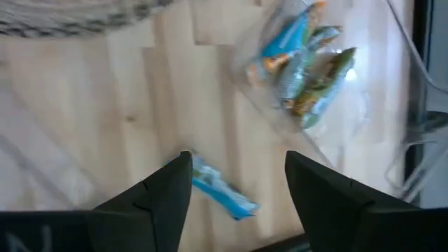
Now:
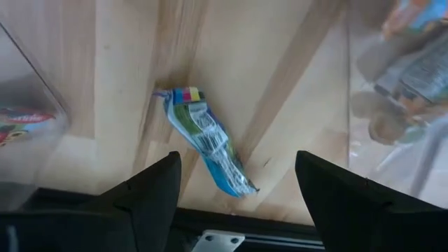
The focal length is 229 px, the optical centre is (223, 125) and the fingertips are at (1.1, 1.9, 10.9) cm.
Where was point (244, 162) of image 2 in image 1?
[239, 188]
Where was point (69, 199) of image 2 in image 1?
out of view
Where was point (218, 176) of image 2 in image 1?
[228, 202]
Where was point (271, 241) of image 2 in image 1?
out of view
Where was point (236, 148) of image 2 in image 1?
[227, 179]
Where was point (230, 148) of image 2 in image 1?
[224, 180]
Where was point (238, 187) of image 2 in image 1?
[245, 205]
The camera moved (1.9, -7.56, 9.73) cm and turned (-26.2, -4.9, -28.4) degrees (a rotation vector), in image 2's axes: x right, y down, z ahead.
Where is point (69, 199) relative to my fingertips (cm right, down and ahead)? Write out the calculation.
Same point in image 1: out of view, so can't triangulate
Depth: about 22.6 cm
Right of the camera: about -15.4 cm
Down from the camera: about 7.5 cm
Offset = (right, down, depth) - fingertips = (-15.4, 7.5, 22.6) - (1.1, 1.9, 10.9) = (-16.5, 5.6, 11.7) cm
Between the fingers? no
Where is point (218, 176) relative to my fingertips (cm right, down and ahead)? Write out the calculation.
Same point in image 1: (228, 202)
Lens distortion: small
With the camera's turn undone = (228, 202) rotated by (26.2, 4.9, 28.4) degrees = (236, 97)
Parallax in y = 97 - 176 = -79 px
Pixels from centre = 97 - 125 = -28 px
Depth = (focal length * move down - pixels from centre * move ahead) / parallax = (229 * (-7.56) - (-28) * 9.73) / (-79) = (-1731.24 - (-272.44)) / (-79) = -1458.8 / (-79) = 18.5 cm
Right of the camera = (x - centre x) * depth / focal length = (218 - 223) * 18.5 / 229 = -0.4 cm
Down from the camera = (y - centre y) * depth / focal length = (176 - 125) * 18.5 / 229 = 4.1 cm
Offset = (right, down, depth) - fingertips = (-0.4, 4.1, 18.5) - (1.1, 1.9, 10.9) = (-1.5, 2.2, 7.6) cm
Between the fingers? no
